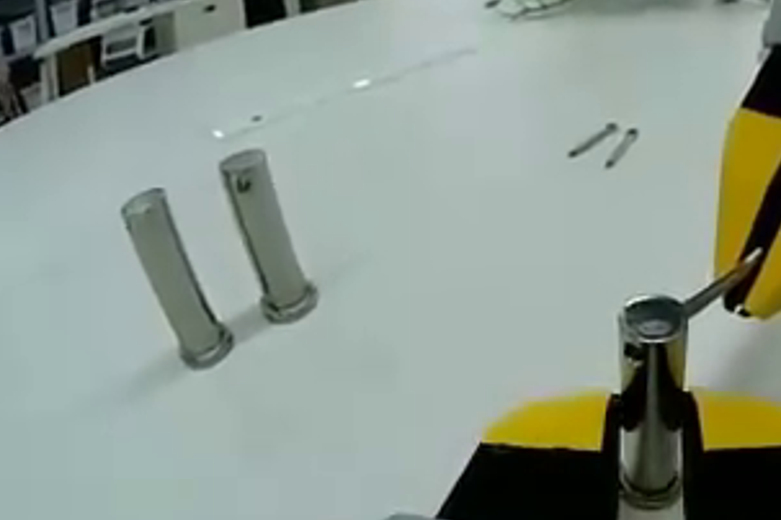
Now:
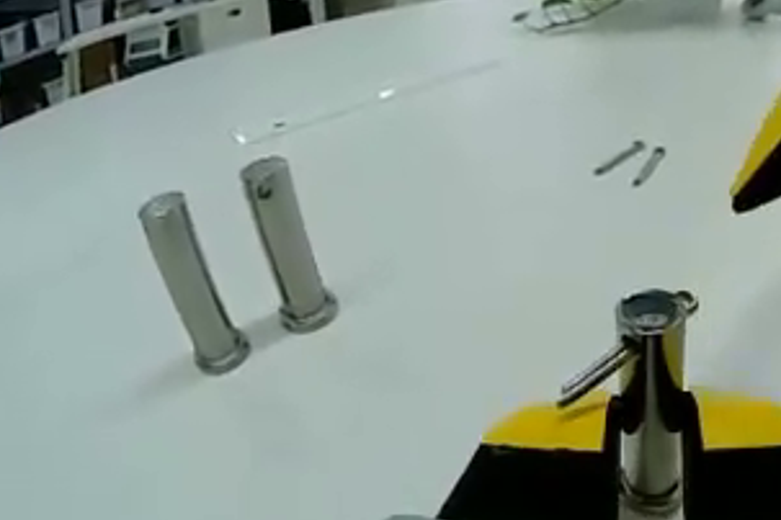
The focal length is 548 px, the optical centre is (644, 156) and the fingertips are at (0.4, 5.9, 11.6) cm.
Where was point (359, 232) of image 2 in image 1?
[338, 221]
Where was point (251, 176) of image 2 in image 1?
[230, 169]
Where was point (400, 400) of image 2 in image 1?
[382, 386]
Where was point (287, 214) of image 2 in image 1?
[266, 207]
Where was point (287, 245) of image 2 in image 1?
[267, 237]
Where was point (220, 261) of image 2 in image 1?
[201, 255]
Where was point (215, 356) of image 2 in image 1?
[199, 350]
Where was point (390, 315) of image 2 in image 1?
[370, 300]
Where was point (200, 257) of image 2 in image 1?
[182, 252]
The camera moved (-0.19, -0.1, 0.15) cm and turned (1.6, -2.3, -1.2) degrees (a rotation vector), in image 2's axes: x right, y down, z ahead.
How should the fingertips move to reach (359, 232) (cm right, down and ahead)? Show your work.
Same point in image 1: (338, 221)
Lens distortion: too large to triangulate
Estimated depth: about 24.4 cm
Right of the camera: about -14.2 cm
Down from the camera: about 3.8 cm
From the fingertips = (right, down, depth) - fingertips = (-14.2, 3.8, 24.4) - (0.4, 5.9, 11.6) = (-14.6, -2.1, 12.8) cm
Between the fingers? no
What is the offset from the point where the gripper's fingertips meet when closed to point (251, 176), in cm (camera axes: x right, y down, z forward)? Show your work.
Same point in image 1: (230, 169)
Lens distortion: too large to triangulate
Estimated depth: about 15.4 cm
Right of the camera: about -13.6 cm
Down from the camera: about 0.7 cm
From the fingertips = (right, down, depth) - fingertips = (-13.6, 0.7, 15.4) - (0.4, 5.9, 11.6) = (-14.0, -5.2, 3.8) cm
Between the fingers? no
